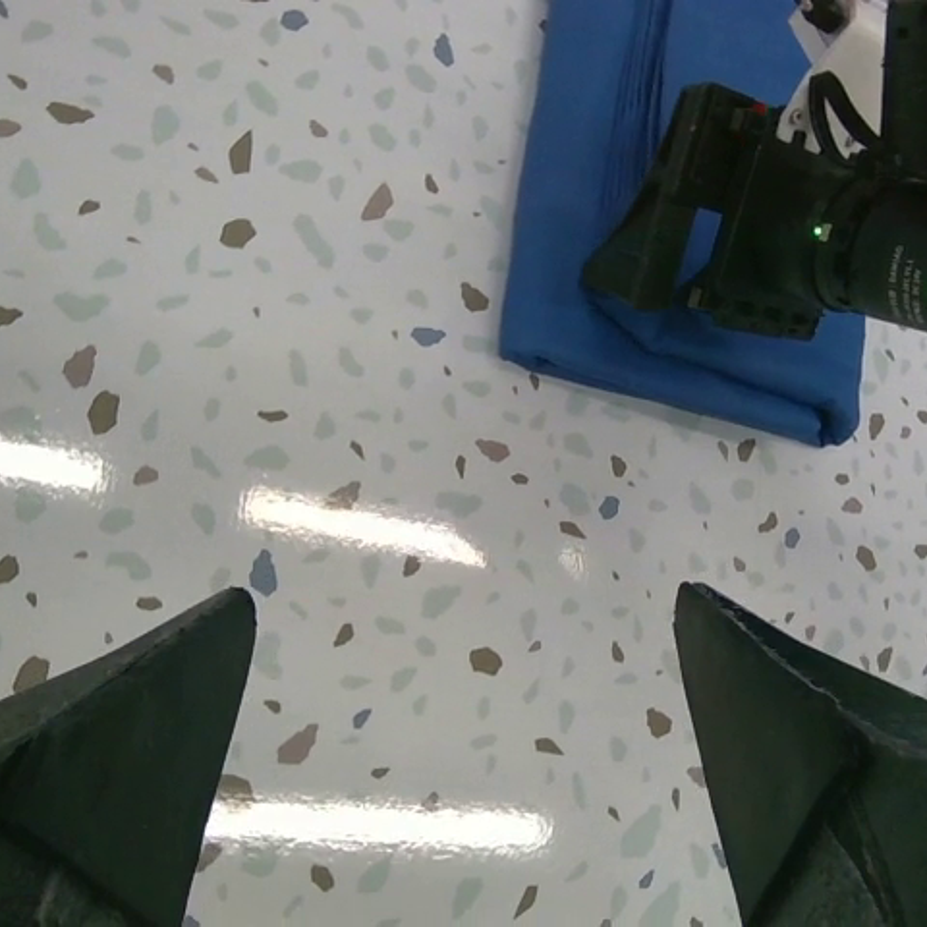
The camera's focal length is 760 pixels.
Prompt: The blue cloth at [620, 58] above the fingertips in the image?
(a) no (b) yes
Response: b

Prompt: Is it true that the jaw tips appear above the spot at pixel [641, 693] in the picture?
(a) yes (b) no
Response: a

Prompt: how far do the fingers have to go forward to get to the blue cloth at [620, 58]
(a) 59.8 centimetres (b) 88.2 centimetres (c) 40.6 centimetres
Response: c

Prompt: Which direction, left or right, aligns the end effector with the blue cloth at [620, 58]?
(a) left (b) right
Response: b

